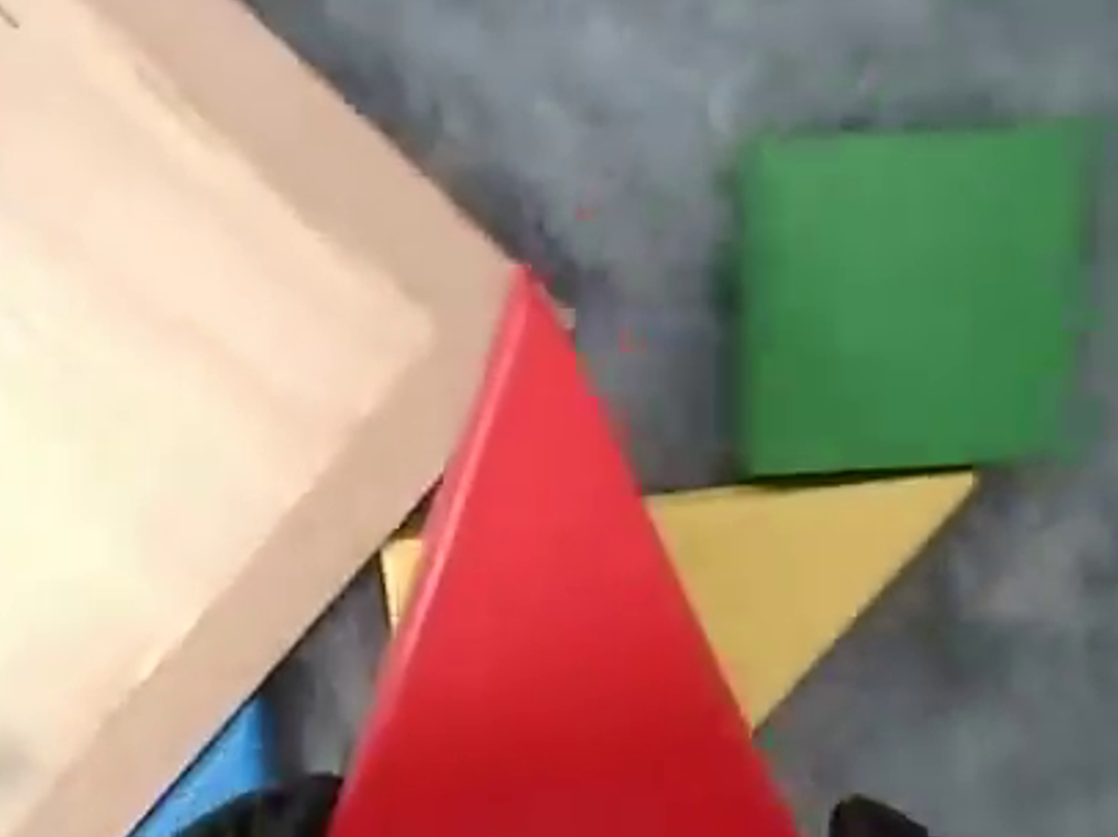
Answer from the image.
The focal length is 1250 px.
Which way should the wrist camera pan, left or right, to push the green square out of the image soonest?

Left.

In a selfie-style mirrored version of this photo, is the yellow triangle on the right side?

No.

